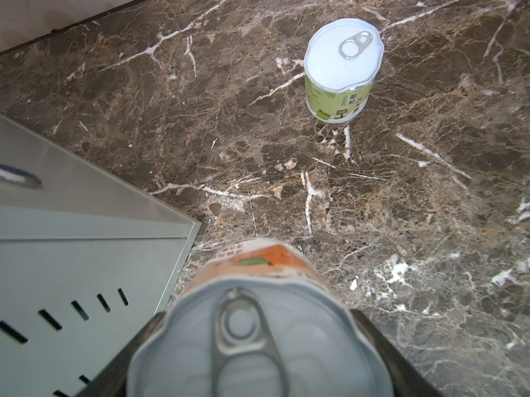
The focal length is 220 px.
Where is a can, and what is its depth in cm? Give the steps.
Pixel: (344, 54)
Edges: (304, 59), (374, 79)
Span in pixels = sqrt((374 - 304)^2 + (79 - 59)^2) = 73 px
Physical span: about 7.0 cm
Depth = focal length * physical span / span in pixels = 220 * 7.0 / 73 = 21.1 cm
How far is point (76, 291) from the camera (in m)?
0.157
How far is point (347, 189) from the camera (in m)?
0.258
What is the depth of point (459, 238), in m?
0.227
